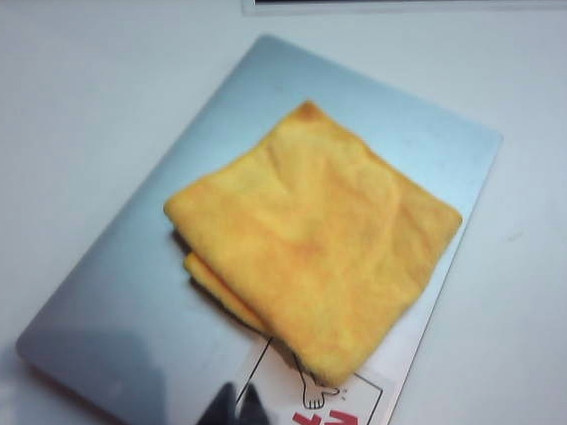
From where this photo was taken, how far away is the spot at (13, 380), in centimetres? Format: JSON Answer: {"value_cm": 29}
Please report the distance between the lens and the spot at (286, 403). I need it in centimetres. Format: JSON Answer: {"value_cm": 28}
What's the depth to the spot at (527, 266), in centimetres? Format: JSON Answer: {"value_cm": 35}
